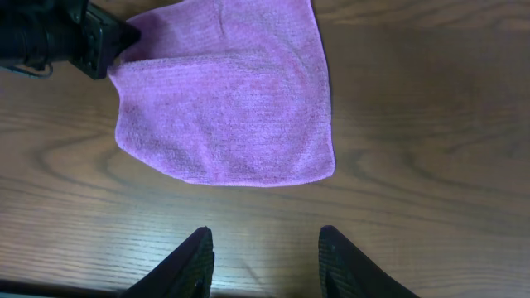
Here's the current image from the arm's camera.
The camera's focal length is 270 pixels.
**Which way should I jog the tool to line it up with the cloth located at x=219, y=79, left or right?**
Left

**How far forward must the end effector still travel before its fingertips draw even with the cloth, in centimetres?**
30.4 cm

